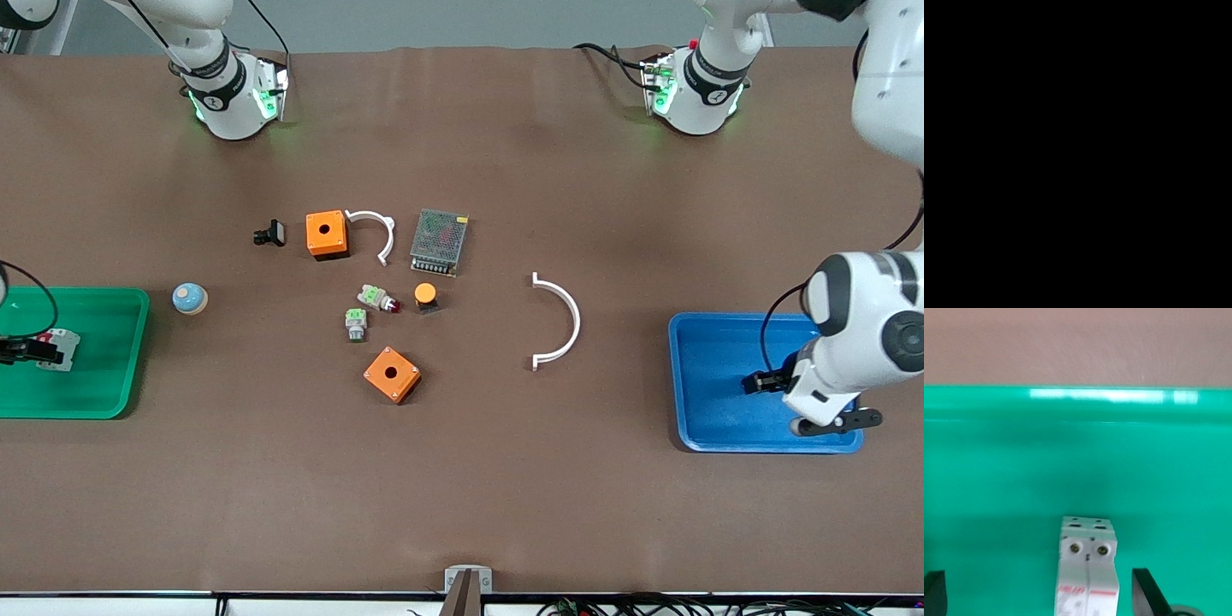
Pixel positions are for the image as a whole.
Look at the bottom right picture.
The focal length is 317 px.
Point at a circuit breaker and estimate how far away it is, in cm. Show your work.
Location: (1086, 592)
Edges: (1056, 584), (1119, 589)
Size in the image = sqrt((1119 - 1056)^2 + (589 - 584)^2) = 63 px
True size: about 3.7 cm
Distance from the camera = focal length * true size / size in the image = 317 * 3.7 / 63 = 18.6 cm
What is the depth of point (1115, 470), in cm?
23.4
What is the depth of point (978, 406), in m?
0.206
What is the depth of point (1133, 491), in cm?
23.7
